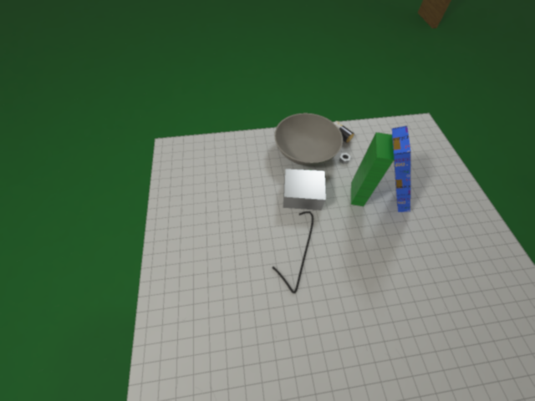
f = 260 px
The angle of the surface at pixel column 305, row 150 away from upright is 90°.
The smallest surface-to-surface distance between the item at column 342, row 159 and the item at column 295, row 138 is 2.3 cm.
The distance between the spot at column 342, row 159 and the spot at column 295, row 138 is 14.4 cm.
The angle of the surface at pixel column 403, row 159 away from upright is 0°.
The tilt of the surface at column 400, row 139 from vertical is 65°.
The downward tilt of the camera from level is 58°.
